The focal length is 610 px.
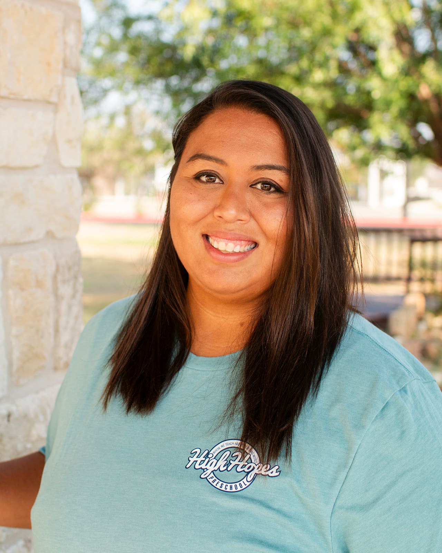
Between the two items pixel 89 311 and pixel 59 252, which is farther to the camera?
pixel 89 311

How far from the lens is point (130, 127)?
13.6 meters

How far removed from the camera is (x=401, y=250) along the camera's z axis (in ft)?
54.6

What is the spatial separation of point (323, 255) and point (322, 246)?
0.08 feet

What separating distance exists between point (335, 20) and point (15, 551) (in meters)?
6.44

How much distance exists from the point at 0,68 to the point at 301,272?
38.7 inches

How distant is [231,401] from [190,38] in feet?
22.5

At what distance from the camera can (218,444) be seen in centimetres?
124

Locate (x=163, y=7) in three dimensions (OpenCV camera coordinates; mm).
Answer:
(-737, -3430, 7738)

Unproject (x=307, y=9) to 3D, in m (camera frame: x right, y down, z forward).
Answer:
(0.93, -2.89, 6.57)

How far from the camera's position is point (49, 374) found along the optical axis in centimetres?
191

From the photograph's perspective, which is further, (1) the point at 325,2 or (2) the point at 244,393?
(1) the point at 325,2

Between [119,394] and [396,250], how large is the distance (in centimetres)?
1638

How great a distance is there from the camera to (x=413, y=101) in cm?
777

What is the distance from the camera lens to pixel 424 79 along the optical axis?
7.07 metres

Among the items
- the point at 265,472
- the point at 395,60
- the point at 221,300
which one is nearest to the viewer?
the point at 265,472

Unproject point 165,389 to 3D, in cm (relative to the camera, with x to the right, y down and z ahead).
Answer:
(-13, 26, 140)

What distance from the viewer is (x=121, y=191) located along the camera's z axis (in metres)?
52.4

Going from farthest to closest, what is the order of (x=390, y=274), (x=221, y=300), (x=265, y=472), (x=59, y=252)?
(x=390, y=274) > (x=59, y=252) > (x=221, y=300) > (x=265, y=472)

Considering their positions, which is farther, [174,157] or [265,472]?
[174,157]

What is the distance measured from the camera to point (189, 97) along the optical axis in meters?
8.61

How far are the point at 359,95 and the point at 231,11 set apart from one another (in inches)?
78.4

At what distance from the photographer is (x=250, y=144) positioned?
4.54ft
